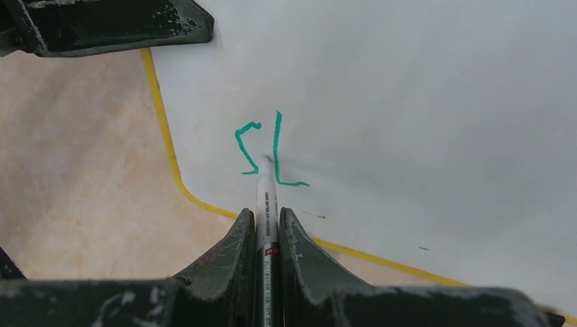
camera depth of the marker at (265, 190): 17 cm
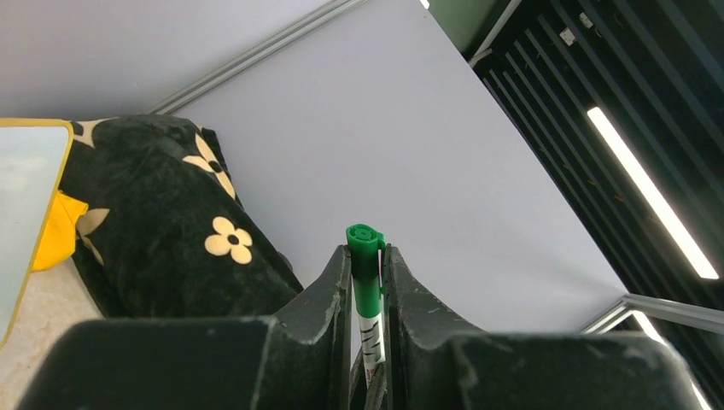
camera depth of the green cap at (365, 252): 14 cm
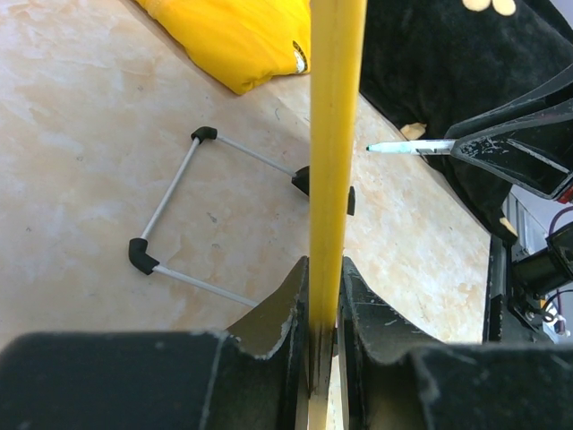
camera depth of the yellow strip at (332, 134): 6 cm
